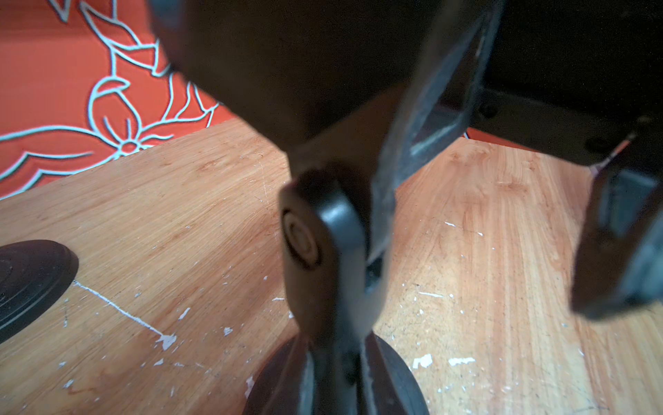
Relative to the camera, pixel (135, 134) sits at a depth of 17.6 inches.
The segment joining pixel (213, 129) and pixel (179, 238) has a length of 13.1 inches.
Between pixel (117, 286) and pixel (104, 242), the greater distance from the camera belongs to pixel (104, 242).
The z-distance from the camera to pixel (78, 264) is 9.1 inches.
